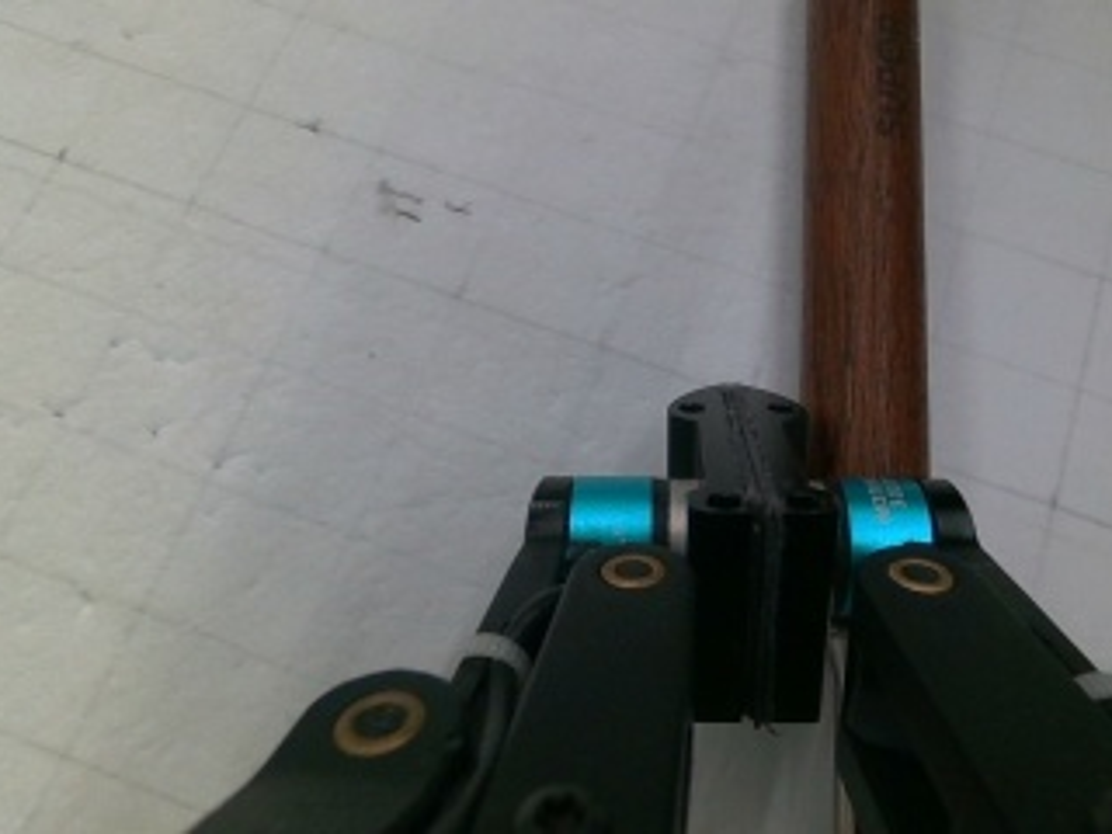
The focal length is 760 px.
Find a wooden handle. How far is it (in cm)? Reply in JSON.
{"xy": [863, 373], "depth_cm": 9.2}
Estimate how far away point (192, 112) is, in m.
0.126
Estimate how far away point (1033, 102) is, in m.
0.131
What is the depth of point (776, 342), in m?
0.118
